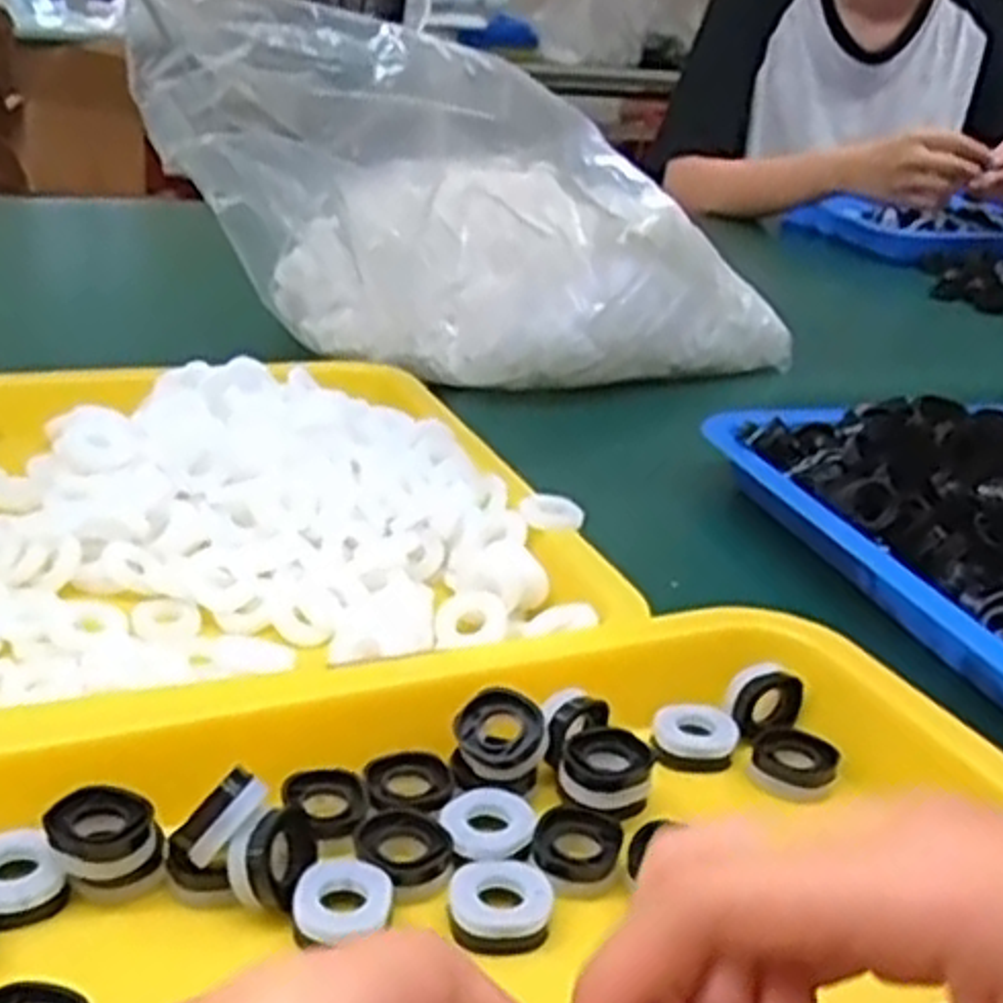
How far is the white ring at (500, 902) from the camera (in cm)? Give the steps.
Edge pixels: (446, 908), (554, 908)
Actual span: about 2.8 cm
Apparent span = 554 - 446 = 108 px
Focal length: about 1160 px
Distance = focal length * actual span / apparent span = 1160 * 2.8 / 108 = 30.1 cm
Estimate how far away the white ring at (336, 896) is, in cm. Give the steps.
Edge pixels: (291, 902), (393, 901)
Actual span: about 2.6 cm
Apparent span = sqrt((393 - 291)^2 + (902 - 901)^2) = 102 px
Distance = focal length * actual span / apparent span = 1160 * 2.6 / 102 = 29.6 cm
